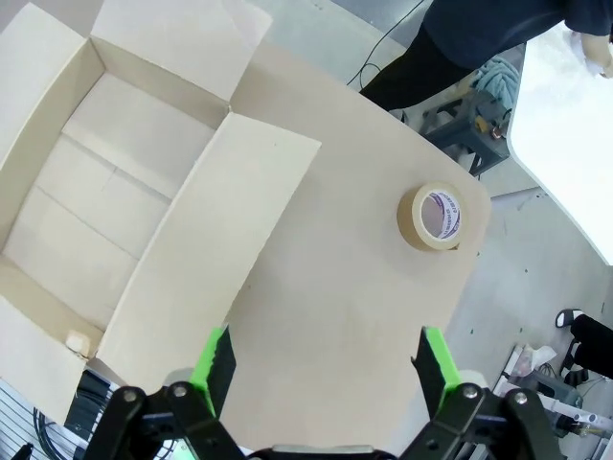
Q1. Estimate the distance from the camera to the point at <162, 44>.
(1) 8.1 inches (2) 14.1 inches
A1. 2

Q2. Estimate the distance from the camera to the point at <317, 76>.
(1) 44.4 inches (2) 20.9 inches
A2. 2

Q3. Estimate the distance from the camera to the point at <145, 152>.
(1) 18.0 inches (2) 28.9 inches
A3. 1

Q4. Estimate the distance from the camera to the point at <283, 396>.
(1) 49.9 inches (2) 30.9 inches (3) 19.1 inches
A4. 3

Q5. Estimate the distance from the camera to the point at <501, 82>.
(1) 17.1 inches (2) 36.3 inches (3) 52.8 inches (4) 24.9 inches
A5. 3

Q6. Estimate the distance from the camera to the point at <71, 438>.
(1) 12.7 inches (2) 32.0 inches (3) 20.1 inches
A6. 3

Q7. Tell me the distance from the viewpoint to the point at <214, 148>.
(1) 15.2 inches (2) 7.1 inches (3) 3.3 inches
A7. 1

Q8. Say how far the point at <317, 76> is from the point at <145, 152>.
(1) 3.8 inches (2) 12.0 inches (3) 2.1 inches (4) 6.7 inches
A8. 2

